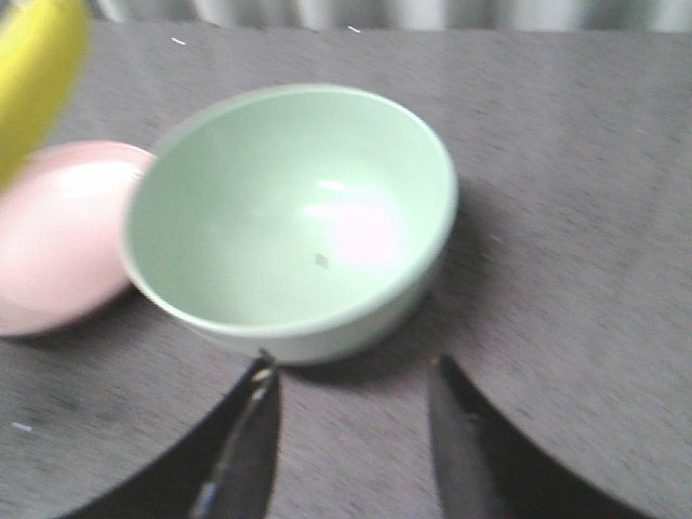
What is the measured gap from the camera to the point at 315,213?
401 mm

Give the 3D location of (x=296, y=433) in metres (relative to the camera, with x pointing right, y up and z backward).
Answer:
(-0.031, -0.108, -0.311)

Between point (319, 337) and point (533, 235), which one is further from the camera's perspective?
point (533, 235)

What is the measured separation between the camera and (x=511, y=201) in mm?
410

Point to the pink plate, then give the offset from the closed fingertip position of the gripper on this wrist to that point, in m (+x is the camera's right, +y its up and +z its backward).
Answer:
(54, 239), offset (-0.246, 0.039, -0.326)

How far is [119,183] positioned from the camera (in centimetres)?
47.6

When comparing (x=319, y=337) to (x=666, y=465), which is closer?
(x=319, y=337)

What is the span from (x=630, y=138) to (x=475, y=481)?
17.27 inches

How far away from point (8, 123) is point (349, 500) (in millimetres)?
250

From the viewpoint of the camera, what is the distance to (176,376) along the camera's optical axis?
0.346m

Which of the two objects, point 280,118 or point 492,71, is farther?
point 492,71

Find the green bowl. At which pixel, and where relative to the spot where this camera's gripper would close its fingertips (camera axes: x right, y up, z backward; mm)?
(293, 216), offset (-44, 56, -283)

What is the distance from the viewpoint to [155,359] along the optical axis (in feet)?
1.172

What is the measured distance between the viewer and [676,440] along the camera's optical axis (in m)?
0.282

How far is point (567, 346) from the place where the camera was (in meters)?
0.326

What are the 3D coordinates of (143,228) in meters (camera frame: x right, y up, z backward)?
(-0.126, 0.012, -0.324)

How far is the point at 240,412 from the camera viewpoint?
8.9 centimetres

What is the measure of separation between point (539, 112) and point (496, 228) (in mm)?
147

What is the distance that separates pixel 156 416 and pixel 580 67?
0.475m
